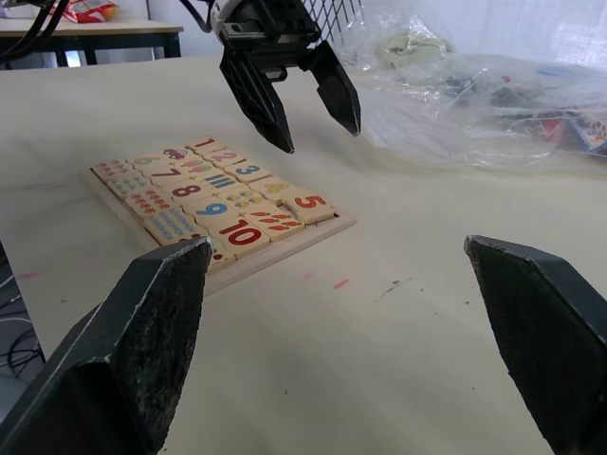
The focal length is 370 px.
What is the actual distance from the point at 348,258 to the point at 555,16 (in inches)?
27.47

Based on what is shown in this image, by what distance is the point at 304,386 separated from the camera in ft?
0.51

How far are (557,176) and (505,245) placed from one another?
0.32 metres

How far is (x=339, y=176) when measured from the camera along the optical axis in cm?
32.7

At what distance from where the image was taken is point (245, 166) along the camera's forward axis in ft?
1.05

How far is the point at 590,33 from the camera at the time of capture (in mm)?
608

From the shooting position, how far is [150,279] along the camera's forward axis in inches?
2.77

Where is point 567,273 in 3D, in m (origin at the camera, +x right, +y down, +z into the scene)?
(0.052, 0.009, 0.072)

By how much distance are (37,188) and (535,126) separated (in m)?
0.50

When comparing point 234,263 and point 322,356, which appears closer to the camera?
point 322,356

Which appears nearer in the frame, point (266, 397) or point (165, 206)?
point (266, 397)

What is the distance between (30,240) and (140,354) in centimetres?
22.2

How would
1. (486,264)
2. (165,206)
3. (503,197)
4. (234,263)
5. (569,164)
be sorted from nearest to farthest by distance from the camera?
(486,264) < (234,263) < (165,206) < (503,197) < (569,164)

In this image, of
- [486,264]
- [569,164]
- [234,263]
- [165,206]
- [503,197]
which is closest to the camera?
[486,264]

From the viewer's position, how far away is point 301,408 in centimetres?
14.6

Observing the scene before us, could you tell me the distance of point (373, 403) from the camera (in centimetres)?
14.9

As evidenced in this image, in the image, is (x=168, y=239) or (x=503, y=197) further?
(x=503, y=197)

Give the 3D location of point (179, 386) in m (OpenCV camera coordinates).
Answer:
(-0.026, 0.034, 0.078)

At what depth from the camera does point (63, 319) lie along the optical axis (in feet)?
0.58

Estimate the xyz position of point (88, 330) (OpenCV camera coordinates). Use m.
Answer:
(-0.035, 0.017, 0.060)

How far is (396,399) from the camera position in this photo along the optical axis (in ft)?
0.49

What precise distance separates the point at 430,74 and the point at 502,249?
0.52 meters

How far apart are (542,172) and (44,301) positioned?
0.40 metres
